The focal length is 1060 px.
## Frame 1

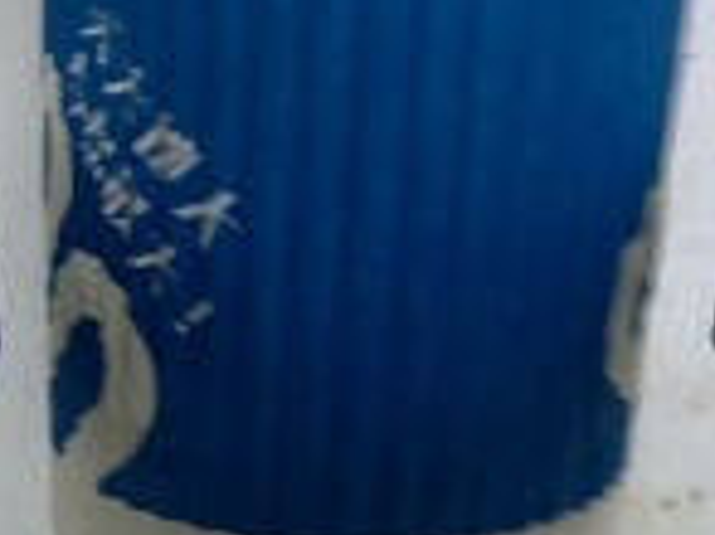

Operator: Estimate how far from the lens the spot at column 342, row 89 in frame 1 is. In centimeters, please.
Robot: 7.6
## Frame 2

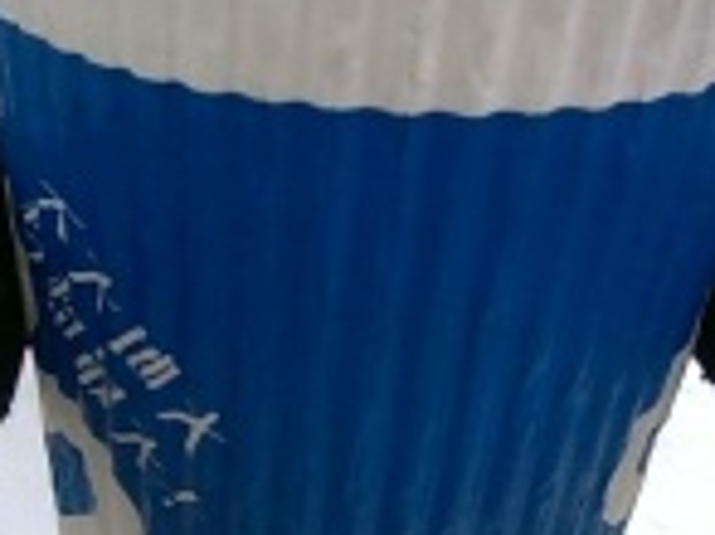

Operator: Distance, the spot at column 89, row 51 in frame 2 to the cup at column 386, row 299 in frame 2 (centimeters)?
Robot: 2.6
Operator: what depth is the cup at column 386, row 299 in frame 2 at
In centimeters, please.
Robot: 7.4
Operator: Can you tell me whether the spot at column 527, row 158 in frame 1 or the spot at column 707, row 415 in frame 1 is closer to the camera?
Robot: spot at column 527, row 158 in frame 1
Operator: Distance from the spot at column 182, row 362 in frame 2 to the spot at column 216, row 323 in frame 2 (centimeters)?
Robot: 0.5
